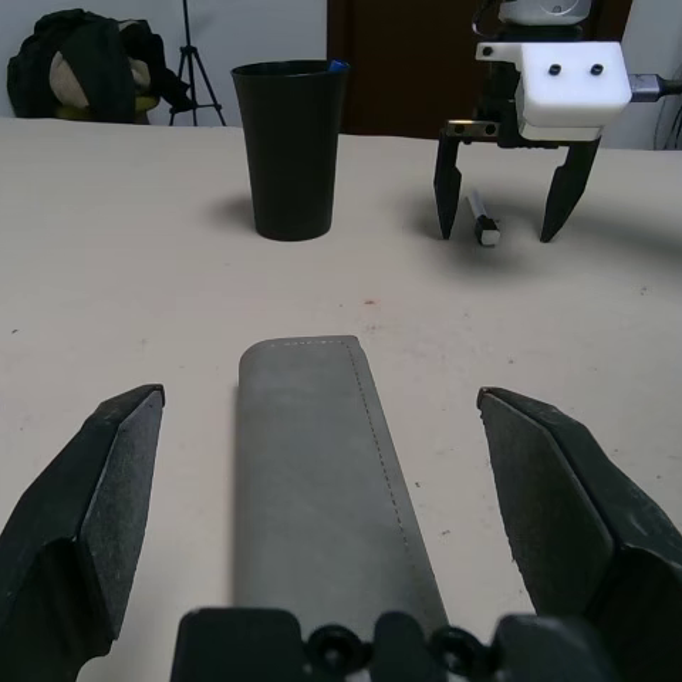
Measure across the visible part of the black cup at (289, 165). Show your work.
True size ≈ 13.4 cm
Opposite edges: (289, 61), (289, 240)
Size in pixels = 240 − 61 = 179 px
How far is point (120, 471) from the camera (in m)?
0.09
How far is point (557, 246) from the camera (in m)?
0.39
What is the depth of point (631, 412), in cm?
24.0
